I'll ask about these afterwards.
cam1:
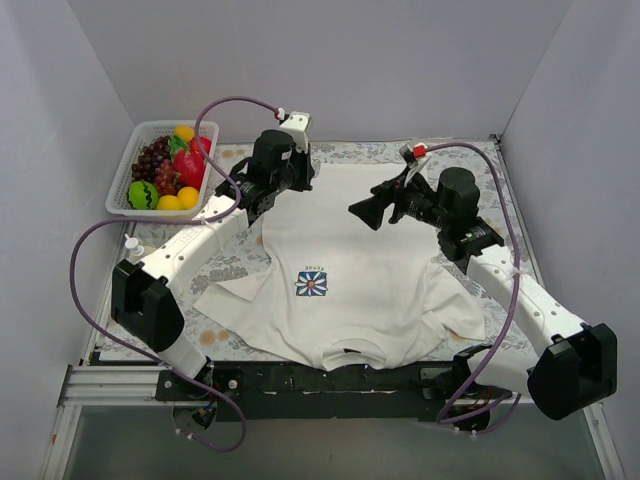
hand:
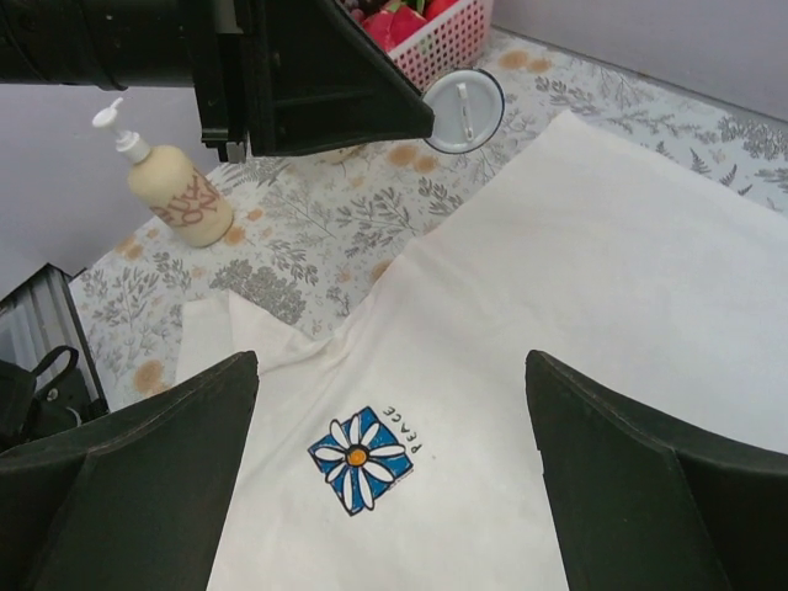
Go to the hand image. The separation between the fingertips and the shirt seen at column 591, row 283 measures thirty-four centimetres.
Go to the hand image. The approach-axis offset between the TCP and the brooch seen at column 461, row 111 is fourteen centimetres.
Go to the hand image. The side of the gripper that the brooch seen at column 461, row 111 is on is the right.
